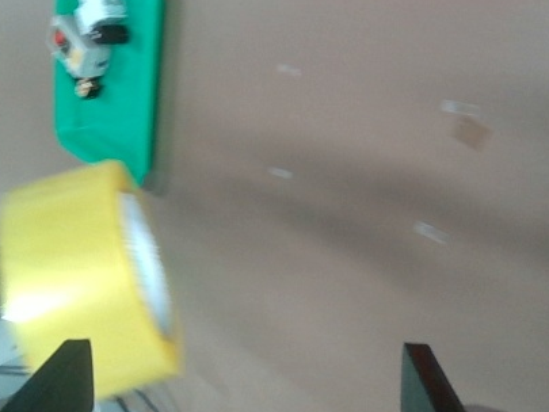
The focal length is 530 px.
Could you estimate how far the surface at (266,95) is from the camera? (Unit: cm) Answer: From the viewpoint of this photo, the surface at (266,95) is 63.8 centimetres away.
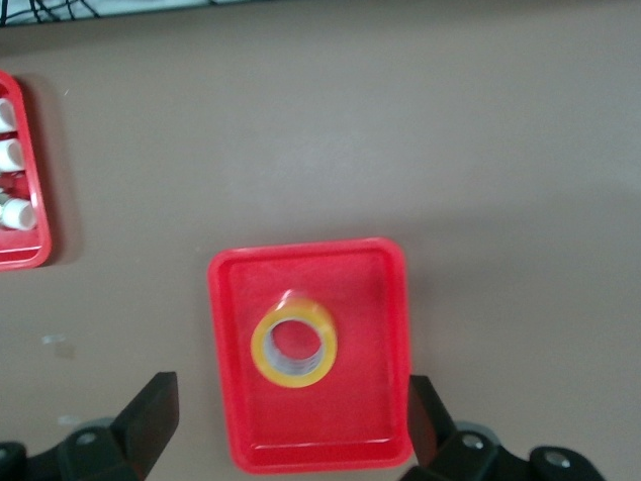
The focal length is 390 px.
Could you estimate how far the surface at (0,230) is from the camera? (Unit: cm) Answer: From the viewpoint of this photo, the surface at (0,230) is 55.9 centimetres away.
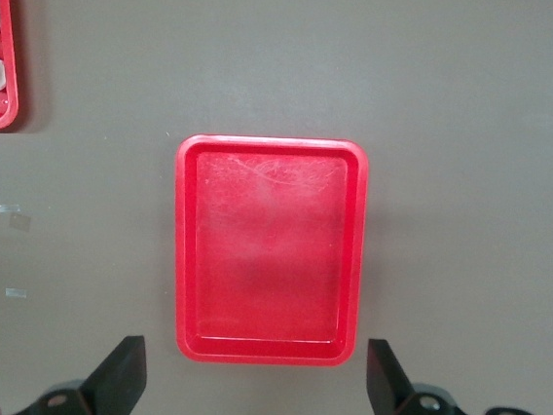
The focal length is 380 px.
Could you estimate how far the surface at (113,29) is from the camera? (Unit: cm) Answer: From the viewpoint of this photo, the surface at (113,29) is 52.4 centimetres away.
